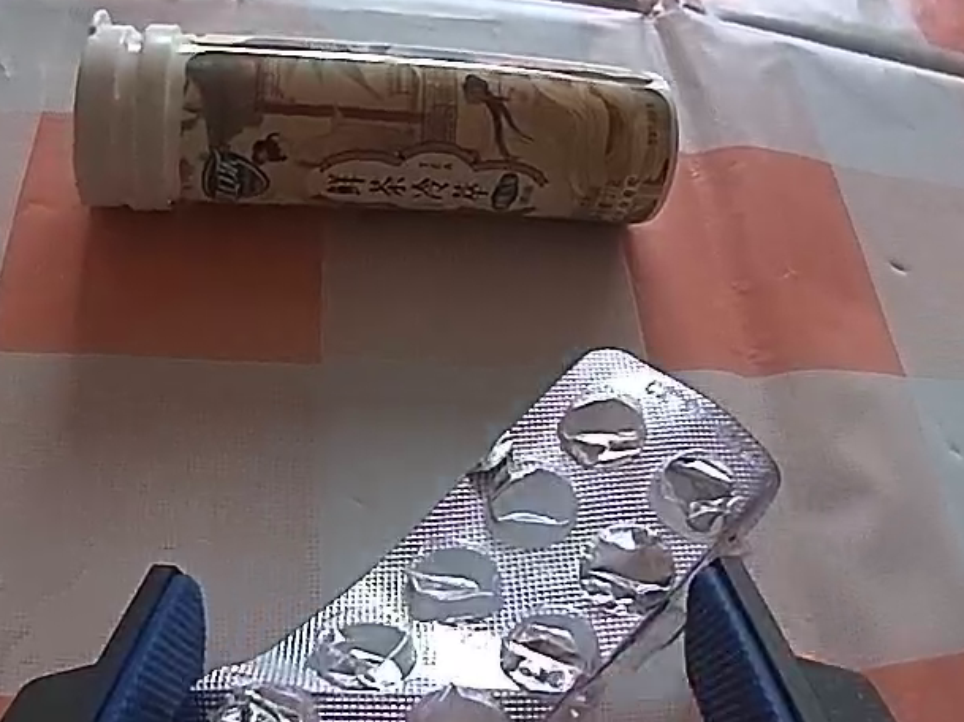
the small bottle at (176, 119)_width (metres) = 0.027
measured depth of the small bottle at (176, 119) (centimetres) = 14.7
